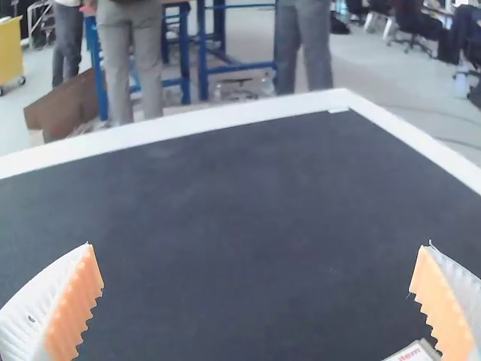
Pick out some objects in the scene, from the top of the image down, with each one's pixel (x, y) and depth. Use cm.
blue metal table: [216, 43], 436.9 cm
blue metal table: [185, 43], 301.3 cm
brown cardboard box: [74, 103], 284.7 cm

